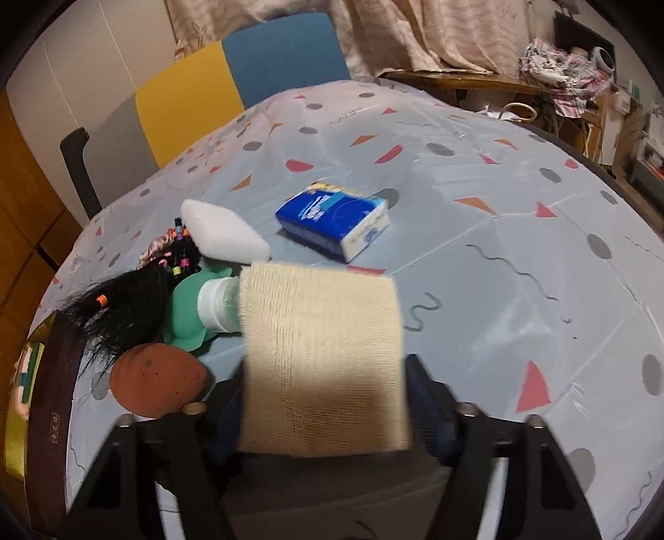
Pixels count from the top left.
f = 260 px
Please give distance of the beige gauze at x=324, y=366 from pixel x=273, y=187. 8.8 inches
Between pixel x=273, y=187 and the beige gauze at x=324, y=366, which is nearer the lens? The beige gauze at x=324, y=366
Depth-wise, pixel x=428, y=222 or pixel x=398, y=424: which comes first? Pixel x=398, y=424
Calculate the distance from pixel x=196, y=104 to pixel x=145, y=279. 33.2 inches
